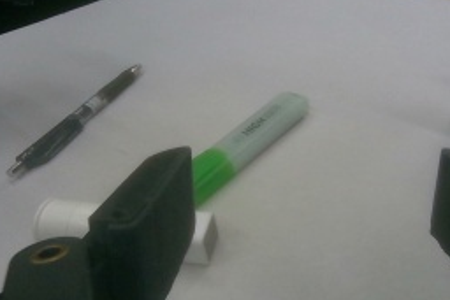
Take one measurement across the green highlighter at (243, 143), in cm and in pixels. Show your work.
Real size ≈ 2.3 cm
Edge pixels: (232, 130), (255, 157)
Size in pixels = √((255 − 232)² + (157 − 130)²) = 35 px
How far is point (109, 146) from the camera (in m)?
0.271
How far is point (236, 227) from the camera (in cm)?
20.4
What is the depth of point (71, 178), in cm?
24.8
